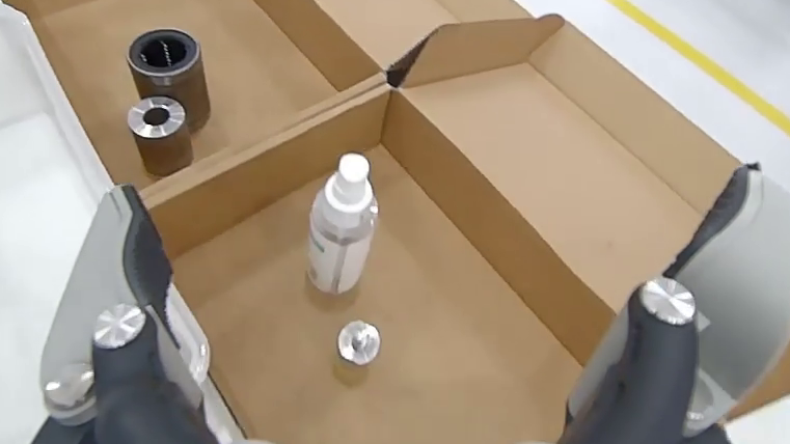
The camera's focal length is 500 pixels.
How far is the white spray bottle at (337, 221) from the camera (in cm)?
28.7
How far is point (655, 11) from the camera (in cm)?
171.8
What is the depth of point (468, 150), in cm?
37.3
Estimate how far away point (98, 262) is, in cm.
9.4
